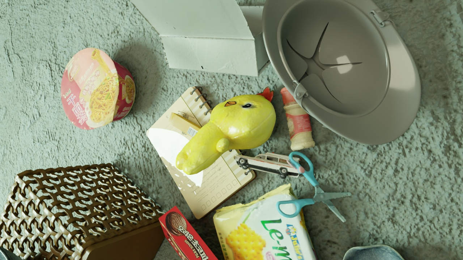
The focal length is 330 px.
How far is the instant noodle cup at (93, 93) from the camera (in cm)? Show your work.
Edge pixels: (93, 47), (93, 129)
True span ≈ 18.4 cm
Span in the image = 129 - 47 = 82 px
Distance from the camera = focal length · true span / span in the image = 330 · 18.4 / 82 = 74.0 cm
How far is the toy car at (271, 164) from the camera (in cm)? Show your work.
Edge pixels: (235, 162), (296, 168)
True span ≈ 10.4 cm
Span in the image = √((296 - 235)² + (168 - 162)²) = 61 px
Distance from the camera = focal length · true span / span in the image = 330 · 10.4 / 61 = 56.3 cm
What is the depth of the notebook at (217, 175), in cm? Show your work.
Edge pixels: (171, 105), (228, 198)
True span ≈ 21.7 cm
Span in the image = √((228 - 171)² + (198 - 105)²) = 109 px
Distance from the camera = focal length · true span / span in the image = 330 · 21.7 / 109 = 65.7 cm
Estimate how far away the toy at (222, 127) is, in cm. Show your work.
Edge pixels: (175, 158), (276, 114)
True span ≈ 18.4 cm
Span in the image = √((276 - 175)² + (158 - 114)²) = 110 px
Distance from the camera = focal length · true span / span in the image = 330 · 18.4 / 110 = 55.2 cm
